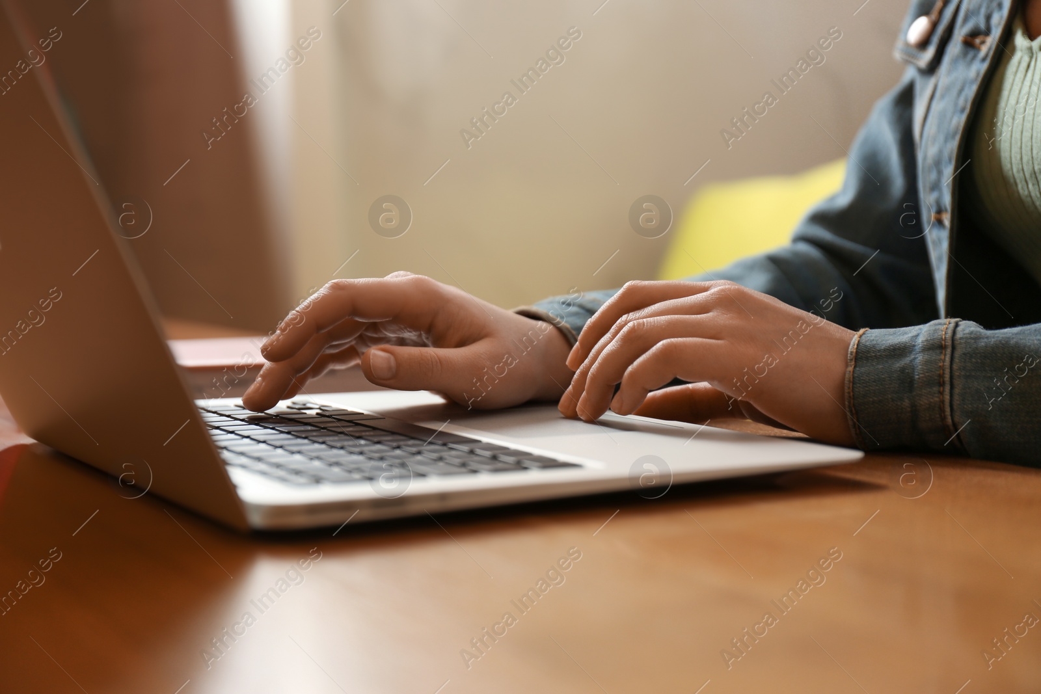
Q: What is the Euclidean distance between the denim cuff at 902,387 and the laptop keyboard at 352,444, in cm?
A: 32.6
